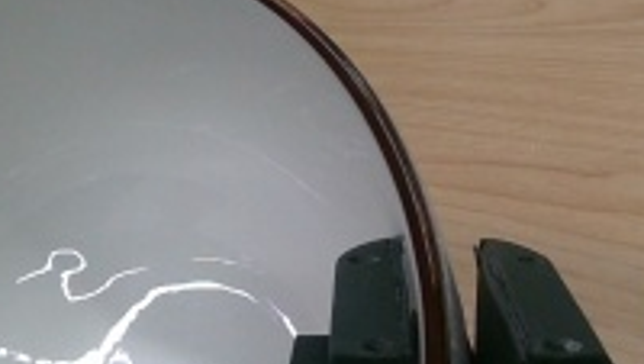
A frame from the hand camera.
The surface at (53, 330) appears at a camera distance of 0.187 metres.
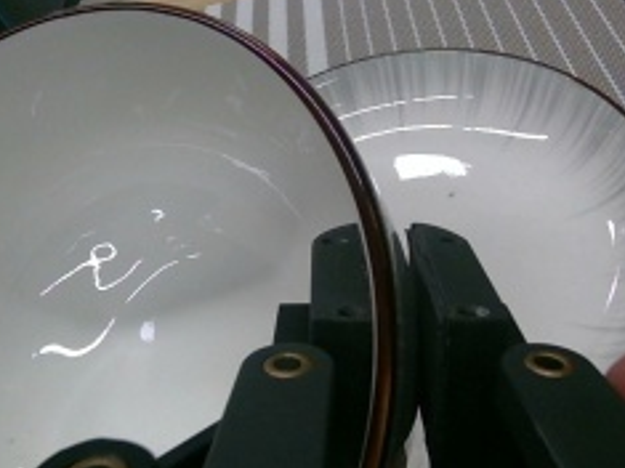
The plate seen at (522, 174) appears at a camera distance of 0.223 metres.
